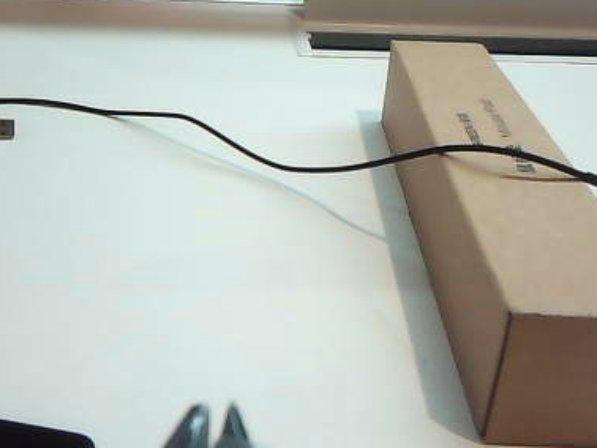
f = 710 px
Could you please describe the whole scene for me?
A long brown box rests on the right side of a plain white surface, with a thin black cable running across the view and over it. The tips of two dark gripper fingers show at the bottom, and a dark object is partly visible in the lower left corner. A small metallic piece also pokes in at the left edge.
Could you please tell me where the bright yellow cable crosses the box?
The cable crossing the box is actually black, not yellow, and it passes over the top.
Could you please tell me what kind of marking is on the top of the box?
Dark printed text
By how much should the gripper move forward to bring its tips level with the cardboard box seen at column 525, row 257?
Approx. 16.9 cm.
